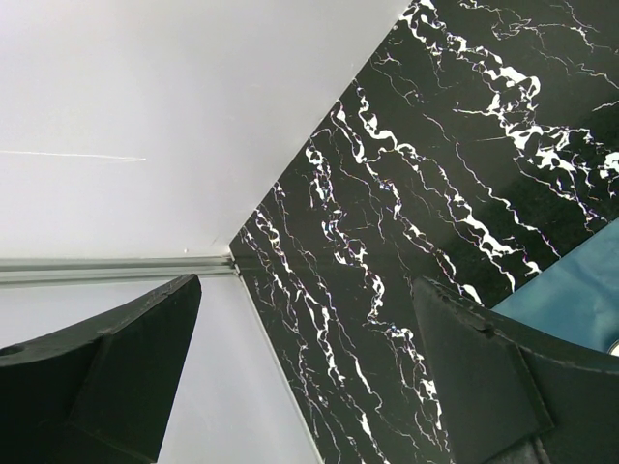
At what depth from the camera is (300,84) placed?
1.687 ft

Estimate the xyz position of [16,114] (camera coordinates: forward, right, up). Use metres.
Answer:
(0.373, -0.294, 0.121)

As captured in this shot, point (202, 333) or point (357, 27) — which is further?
point (202, 333)

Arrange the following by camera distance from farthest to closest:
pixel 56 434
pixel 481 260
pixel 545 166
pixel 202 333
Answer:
pixel 202 333
pixel 481 260
pixel 545 166
pixel 56 434

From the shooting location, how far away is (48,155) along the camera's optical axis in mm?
422

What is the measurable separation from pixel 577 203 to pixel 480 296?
5.27 inches

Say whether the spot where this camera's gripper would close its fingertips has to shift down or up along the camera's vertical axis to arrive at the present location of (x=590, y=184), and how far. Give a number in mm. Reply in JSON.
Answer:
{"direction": "up", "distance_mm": 68}

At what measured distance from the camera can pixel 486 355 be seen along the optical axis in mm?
89

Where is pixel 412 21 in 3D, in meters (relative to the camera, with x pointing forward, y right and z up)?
(0.486, 0.132, 0.278)

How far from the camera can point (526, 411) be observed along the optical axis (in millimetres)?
73

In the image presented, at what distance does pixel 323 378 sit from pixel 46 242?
17.51 inches

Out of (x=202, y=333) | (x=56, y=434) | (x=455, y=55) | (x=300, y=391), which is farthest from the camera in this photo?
(x=202, y=333)

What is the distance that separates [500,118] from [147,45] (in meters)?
0.380

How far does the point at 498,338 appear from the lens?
85mm

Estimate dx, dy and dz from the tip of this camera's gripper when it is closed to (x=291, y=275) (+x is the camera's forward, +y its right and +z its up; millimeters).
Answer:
(481, -30, -48)

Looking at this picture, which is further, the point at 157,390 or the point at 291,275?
the point at 291,275

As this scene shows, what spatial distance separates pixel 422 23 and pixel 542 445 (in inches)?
20.46

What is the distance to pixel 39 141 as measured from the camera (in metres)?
0.405

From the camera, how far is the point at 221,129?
51.0cm

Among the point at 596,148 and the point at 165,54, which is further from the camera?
the point at 165,54

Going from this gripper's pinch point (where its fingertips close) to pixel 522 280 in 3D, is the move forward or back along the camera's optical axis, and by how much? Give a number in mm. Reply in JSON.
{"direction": "forward", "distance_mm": 239}

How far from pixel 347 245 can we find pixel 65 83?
38.5 cm

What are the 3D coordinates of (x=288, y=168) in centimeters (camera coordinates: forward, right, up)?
(64.2, -3.8, 11.4)

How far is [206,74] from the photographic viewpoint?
436mm

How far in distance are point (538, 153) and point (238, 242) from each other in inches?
20.64

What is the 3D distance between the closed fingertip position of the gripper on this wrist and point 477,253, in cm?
33.2

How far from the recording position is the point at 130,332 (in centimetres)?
9.2
